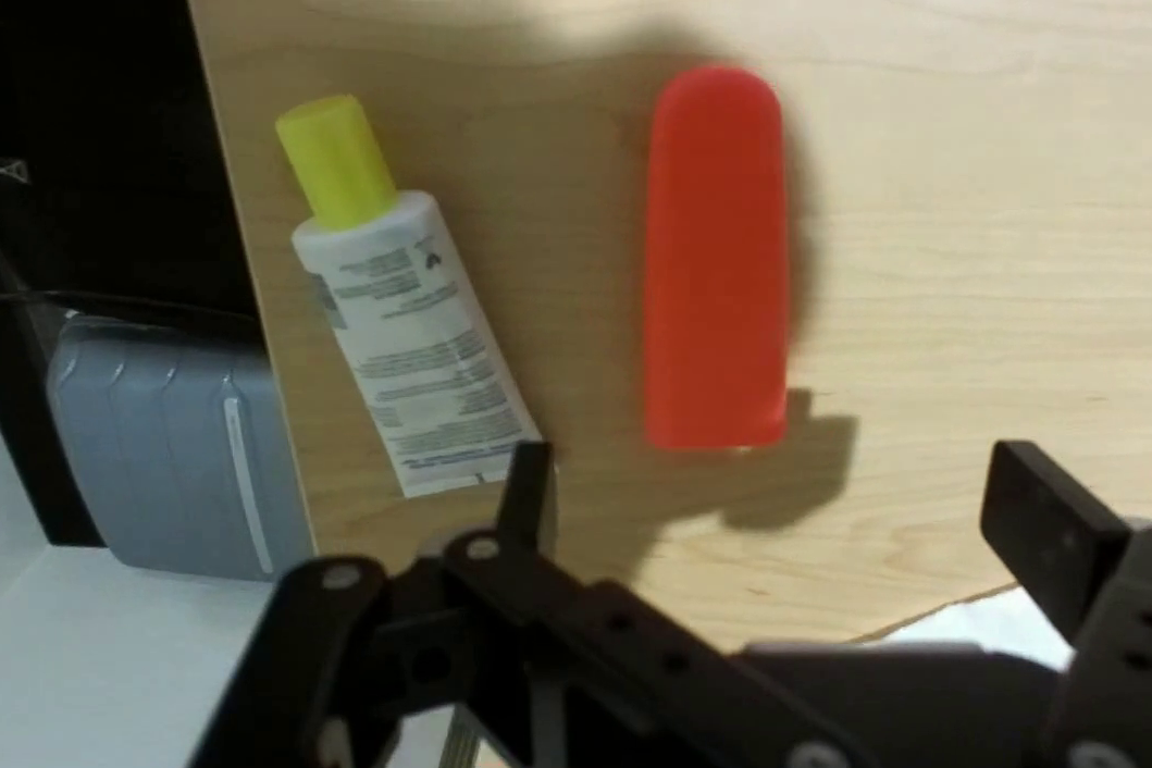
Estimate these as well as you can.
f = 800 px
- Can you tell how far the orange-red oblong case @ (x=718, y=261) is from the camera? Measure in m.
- Close to 0.202 metres.
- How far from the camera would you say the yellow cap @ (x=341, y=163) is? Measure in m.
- 0.199 metres, roughly.
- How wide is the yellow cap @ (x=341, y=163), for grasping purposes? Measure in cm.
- roughly 2.1 centimetres
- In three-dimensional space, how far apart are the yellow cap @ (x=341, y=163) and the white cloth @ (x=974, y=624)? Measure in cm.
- My estimate is 26.0 centimetres.
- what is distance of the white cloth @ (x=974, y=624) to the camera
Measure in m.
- It's 0.291 metres away.
